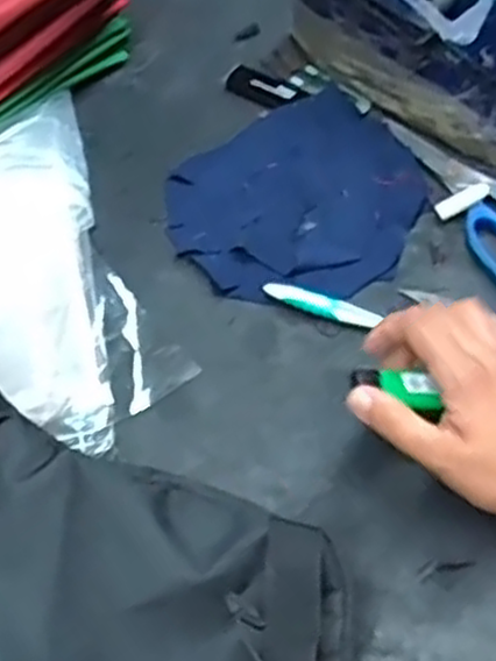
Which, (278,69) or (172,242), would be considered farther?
(278,69)

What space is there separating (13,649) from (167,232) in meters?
0.295

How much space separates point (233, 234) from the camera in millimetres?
562

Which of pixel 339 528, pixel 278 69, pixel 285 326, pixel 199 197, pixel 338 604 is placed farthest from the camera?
pixel 278 69

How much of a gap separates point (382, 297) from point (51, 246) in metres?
0.223

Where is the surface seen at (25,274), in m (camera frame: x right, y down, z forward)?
(-0.147, -0.037, 0.558)

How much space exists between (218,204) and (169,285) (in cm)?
7.0

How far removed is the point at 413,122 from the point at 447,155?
1.41 inches

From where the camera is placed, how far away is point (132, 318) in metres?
0.535

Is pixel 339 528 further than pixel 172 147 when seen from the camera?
No

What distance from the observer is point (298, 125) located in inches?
24.13

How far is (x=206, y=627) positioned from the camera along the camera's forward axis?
387 mm

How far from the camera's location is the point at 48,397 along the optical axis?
50.7 cm

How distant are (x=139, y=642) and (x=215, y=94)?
0.420 meters

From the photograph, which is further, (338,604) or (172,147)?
(172,147)

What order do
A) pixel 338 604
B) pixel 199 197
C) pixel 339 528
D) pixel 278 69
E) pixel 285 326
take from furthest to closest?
1. pixel 278 69
2. pixel 199 197
3. pixel 285 326
4. pixel 339 528
5. pixel 338 604

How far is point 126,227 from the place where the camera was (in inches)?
23.10

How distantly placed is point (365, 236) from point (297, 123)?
0.373ft

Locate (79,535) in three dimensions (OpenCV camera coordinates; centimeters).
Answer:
(-8.4, 10.2, 41.4)

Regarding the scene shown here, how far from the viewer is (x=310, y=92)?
2.050ft

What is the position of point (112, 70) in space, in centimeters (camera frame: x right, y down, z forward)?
(-10.6, -20.4, 67.0)

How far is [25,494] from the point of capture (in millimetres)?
419

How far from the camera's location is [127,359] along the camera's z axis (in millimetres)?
520
